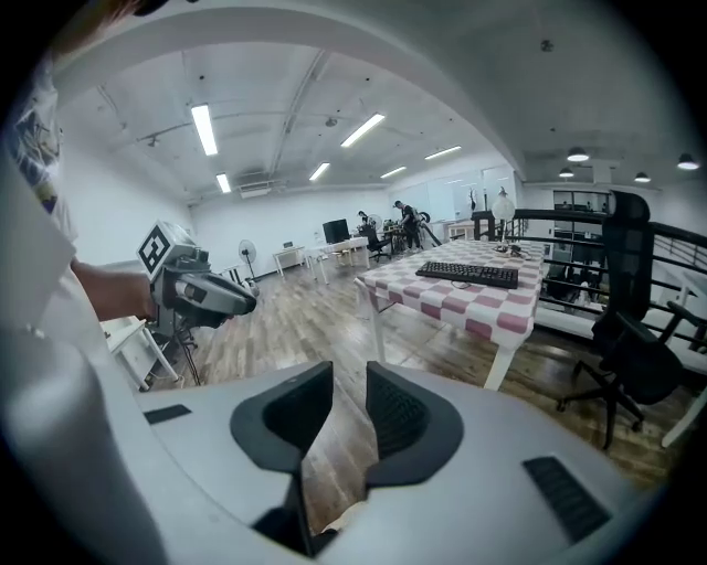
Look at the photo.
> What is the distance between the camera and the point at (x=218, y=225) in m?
approx. 4.59 meters
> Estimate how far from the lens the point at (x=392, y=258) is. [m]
approx. 4.61 meters
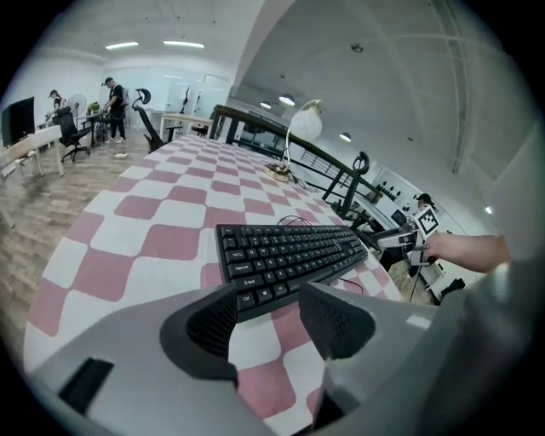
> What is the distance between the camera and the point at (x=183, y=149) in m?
approx. 0.47 meters
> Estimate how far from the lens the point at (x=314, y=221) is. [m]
approx. 0.42 meters
